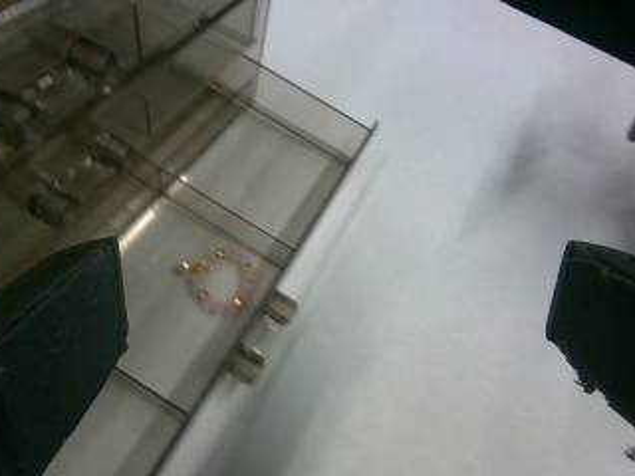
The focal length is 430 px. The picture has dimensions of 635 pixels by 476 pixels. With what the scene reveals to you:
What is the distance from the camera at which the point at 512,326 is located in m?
0.201

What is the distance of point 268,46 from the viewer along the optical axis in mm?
259

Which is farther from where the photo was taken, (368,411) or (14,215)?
(368,411)

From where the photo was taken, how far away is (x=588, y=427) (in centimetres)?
18.5

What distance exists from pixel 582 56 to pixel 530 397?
28.6 centimetres

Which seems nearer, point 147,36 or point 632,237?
point 147,36

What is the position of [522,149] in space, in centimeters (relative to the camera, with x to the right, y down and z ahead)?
(12.5, -5.4, 26.8)

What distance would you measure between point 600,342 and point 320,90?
208 mm

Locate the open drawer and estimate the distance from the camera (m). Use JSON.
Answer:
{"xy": [203, 298], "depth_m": 0.168}

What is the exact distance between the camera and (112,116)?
129 millimetres

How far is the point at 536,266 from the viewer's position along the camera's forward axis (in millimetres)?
224

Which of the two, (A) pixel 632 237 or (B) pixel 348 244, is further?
(A) pixel 632 237

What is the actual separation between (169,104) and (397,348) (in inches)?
5.21

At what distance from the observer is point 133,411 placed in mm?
143

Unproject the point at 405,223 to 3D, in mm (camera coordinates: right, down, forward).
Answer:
(43, -7, 216)

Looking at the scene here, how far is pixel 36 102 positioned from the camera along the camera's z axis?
9.3 cm

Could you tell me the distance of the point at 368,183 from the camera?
22.3 cm

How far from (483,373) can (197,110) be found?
0.167 m
